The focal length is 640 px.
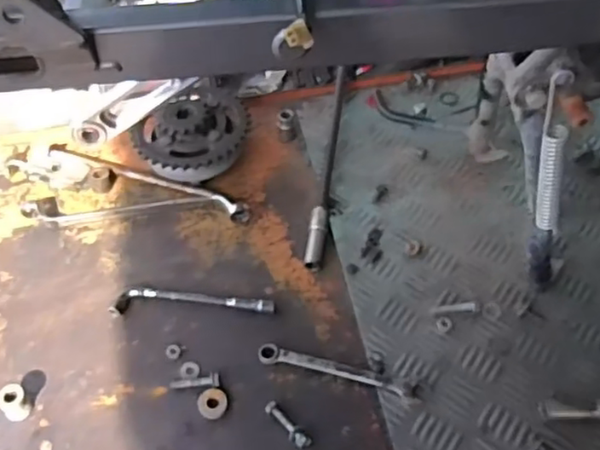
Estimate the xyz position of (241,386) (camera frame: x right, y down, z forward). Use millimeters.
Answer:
(-56, 154, 610)

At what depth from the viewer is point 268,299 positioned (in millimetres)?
658

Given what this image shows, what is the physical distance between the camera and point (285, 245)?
2.348ft

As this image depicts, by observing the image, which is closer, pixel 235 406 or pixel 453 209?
pixel 235 406

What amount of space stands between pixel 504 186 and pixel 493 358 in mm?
235

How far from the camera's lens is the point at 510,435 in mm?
586

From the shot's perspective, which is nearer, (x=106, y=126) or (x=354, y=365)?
(x=106, y=126)

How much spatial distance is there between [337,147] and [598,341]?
35.1cm

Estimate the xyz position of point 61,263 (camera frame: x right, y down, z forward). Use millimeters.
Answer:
(-266, 43, 703)

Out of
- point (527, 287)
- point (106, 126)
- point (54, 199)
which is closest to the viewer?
point (106, 126)

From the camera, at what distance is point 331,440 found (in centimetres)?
58.3

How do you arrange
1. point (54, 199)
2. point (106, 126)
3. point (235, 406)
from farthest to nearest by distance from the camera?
1. point (54, 199)
2. point (235, 406)
3. point (106, 126)

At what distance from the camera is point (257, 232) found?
727 mm

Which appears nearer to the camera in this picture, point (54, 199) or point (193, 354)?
point (193, 354)

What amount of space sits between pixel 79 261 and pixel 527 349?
47.6 cm

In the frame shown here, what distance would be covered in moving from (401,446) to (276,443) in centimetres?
11.1

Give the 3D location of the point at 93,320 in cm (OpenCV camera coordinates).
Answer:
(-21.5, 10.0, 65.6)

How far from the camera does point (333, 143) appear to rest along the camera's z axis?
2.612 feet

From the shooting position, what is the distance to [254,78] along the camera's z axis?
4.987 ft

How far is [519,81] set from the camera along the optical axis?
0.517 m

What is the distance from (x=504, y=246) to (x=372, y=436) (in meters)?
0.262

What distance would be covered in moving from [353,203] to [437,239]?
0.101 meters

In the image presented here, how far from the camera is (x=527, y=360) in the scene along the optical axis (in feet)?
2.071
